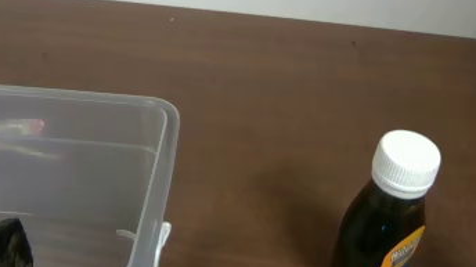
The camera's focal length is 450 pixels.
(1) Would you mind estimating how wide the round white cap @ 407,154 is?
[a] 1.7 cm
[b] 2.9 cm
[c] 5.1 cm
Solution: b
(2) depth from camera for the round white cap @ 407,154
[a] 21.3 cm
[b] 39.5 cm
Solution: a
